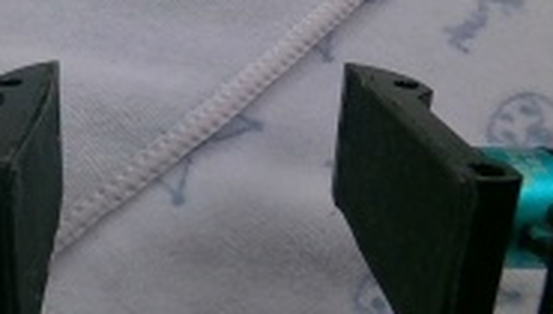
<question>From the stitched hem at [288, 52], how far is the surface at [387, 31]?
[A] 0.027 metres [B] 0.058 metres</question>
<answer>[A] 0.027 metres</answer>
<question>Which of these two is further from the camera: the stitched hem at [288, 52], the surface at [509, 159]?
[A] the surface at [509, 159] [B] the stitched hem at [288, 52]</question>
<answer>[B] the stitched hem at [288, 52]</answer>
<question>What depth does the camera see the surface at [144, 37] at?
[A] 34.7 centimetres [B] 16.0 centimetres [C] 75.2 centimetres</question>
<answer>[B] 16.0 centimetres</answer>
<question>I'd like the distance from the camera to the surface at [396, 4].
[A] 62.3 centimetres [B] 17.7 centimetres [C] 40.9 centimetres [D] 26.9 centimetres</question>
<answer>[B] 17.7 centimetres</answer>
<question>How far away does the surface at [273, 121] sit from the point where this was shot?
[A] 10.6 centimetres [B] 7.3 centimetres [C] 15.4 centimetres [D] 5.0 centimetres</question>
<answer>[C] 15.4 centimetres</answer>
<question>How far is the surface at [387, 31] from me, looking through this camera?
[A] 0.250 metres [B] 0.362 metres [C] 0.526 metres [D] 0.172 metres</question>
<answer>[D] 0.172 metres</answer>
